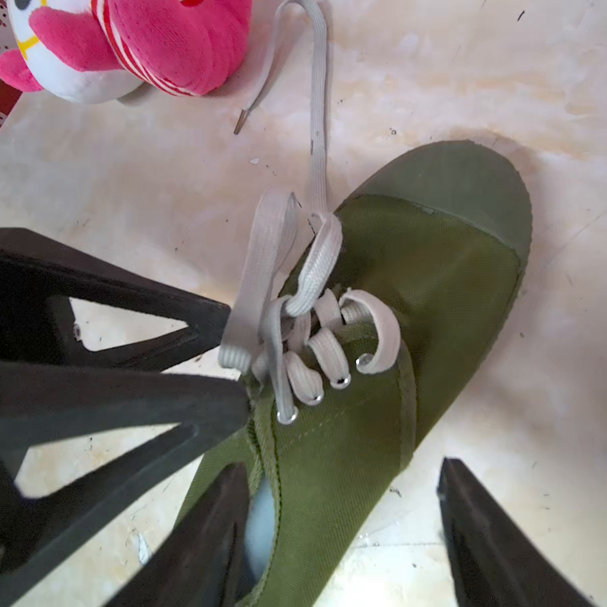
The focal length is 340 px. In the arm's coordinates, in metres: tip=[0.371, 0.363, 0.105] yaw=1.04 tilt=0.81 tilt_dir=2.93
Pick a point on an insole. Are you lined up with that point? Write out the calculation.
Insole: pixel (262, 521)
Where the gripper would land if lowered vertically: (376, 468)
Offset right in the image ≈ -0.046 m
Offset up in the image ≈ -0.020 m
Image right, in the arm's axes = (cos(yaw), sin(yaw)) = (cos(1.04), sin(1.04)) = (0.506, 0.862)
Image up, in the arm's axes = (-sin(yaw), cos(yaw)) = (-0.862, 0.506)
Move = offset right × image right + offset up × image up = -0.046 × (0.506, 0.862) + (-0.020) × (-0.862, 0.506) = (-0.006, -0.050) m
Target = tip + move = (0.371, 0.363) + (-0.006, -0.050) = (0.365, 0.313) m
Distance to move = √((-0.006)² + (-0.050)²) = 0.050 m
Lined up (within 0.02 m)? 0.050 ≥ 0.02, so no
